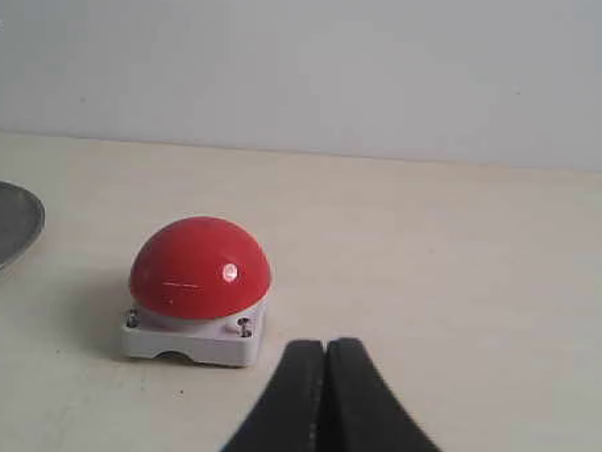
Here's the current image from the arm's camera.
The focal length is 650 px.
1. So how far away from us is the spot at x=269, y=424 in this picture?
I'd estimate 3.4 inches.
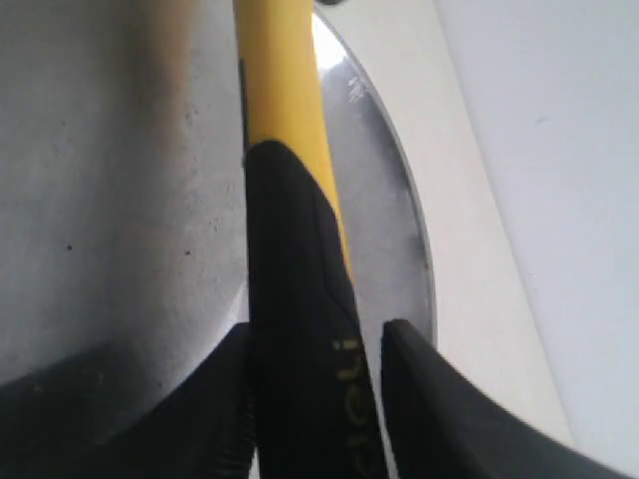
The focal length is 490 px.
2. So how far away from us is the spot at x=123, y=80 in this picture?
I'd estimate 5.1 inches.
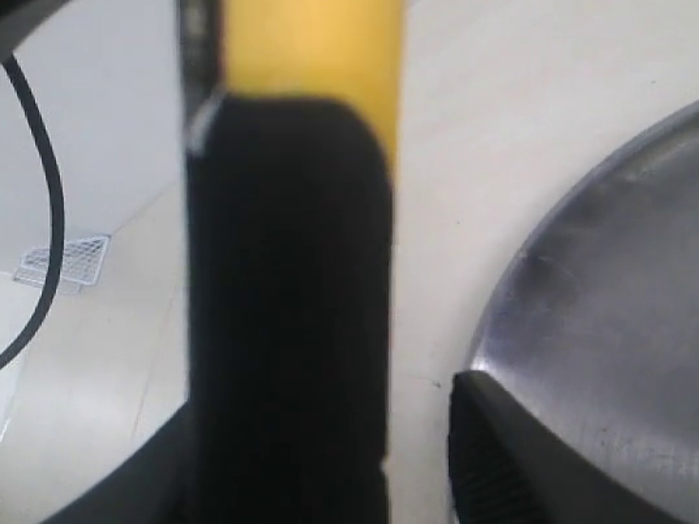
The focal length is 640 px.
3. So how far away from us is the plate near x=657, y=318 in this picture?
I'd estimate 7.5 inches.
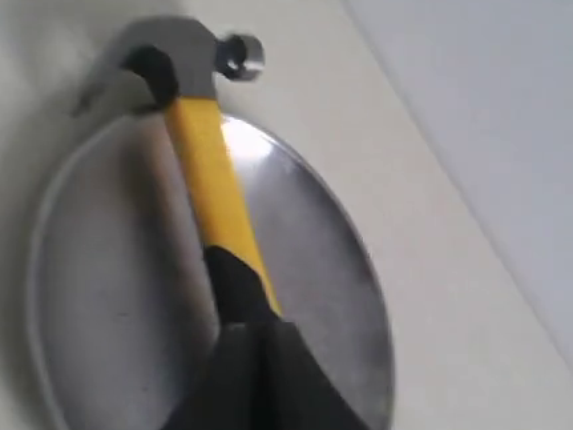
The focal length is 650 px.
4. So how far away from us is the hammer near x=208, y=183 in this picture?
I'd estimate 10.8 inches.
